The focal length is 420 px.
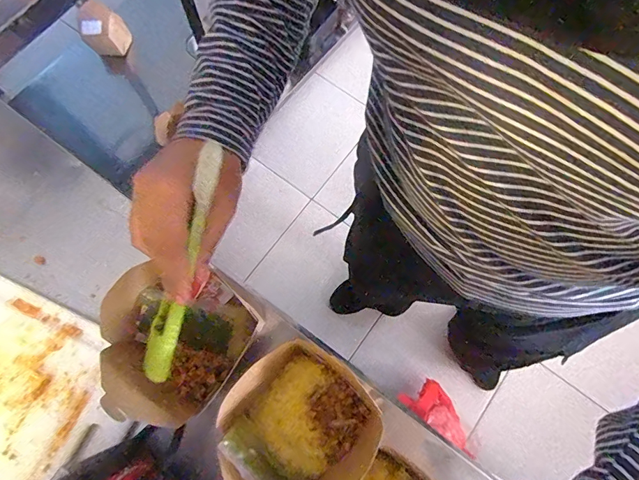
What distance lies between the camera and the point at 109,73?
1458 millimetres

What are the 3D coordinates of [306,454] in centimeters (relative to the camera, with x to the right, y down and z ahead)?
(-1.2, 19.9, 38.9)

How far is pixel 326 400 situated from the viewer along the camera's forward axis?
39.9 cm

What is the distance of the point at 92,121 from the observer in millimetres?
1520

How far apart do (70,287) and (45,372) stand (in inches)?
3.55

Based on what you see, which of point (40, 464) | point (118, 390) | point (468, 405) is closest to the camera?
point (118, 390)

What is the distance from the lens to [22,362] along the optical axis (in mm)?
425

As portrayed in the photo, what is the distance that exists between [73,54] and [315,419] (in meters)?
1.423

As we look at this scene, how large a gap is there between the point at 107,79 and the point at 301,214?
2.754 ft

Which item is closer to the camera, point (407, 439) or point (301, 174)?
point (407, 439)

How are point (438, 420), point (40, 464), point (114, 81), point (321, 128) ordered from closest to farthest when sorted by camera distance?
point (40, 464)
point (438, 420)
point (321, 128)
point (114, 81)

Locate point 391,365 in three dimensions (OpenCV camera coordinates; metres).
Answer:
(0.216, 0.377, 1.258)

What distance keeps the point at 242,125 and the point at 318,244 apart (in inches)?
41.83

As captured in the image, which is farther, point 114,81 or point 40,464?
point 114,81

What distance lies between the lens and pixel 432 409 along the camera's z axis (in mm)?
1066

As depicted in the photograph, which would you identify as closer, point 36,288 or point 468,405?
point 36,288

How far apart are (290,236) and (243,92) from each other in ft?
3.436

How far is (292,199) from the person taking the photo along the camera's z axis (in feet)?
4.499

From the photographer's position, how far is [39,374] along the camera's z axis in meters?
0.422

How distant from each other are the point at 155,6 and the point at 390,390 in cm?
145.4

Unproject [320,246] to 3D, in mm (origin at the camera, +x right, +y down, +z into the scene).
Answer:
(4, 21, 1395)

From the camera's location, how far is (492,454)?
38.58 inches

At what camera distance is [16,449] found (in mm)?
407
